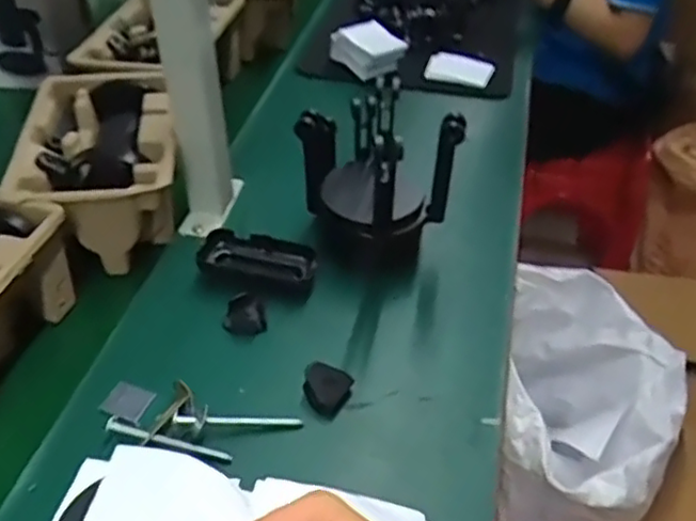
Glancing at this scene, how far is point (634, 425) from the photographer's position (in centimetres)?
83.3

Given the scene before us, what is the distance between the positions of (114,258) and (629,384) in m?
0.723

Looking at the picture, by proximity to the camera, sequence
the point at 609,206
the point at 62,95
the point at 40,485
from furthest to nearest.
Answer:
the point at 609,206, the point at 62,95, the point at 40,485

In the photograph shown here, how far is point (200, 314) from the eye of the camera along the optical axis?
2.058ft

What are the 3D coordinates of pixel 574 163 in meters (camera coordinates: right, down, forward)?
(0.366, -0.156, 1.121)

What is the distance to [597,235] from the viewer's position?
4.461 feet

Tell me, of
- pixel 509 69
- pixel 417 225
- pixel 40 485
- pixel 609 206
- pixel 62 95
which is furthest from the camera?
pixel 609 206

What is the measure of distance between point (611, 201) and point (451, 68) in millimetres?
465

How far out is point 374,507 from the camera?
439 millimetres

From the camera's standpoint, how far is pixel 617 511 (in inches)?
30.58

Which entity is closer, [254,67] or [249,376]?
[249,376]

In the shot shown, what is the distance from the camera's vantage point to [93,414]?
0.551 meters

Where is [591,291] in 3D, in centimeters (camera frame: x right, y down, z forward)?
(33.5, 4.3, 95.3)

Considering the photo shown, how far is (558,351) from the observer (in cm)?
102.3

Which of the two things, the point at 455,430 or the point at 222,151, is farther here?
the point at 222,151

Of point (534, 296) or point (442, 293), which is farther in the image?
point (534, 296)

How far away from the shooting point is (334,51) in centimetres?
96.2

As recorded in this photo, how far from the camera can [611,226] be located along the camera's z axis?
1.300 m

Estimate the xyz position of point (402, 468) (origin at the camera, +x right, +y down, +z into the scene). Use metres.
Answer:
(0.042, 0.158, 0.527)

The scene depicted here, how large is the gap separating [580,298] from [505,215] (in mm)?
234

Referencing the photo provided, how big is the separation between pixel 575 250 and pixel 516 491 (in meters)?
0.743

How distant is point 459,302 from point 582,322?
395 millimetres

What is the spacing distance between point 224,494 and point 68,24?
2.415ft
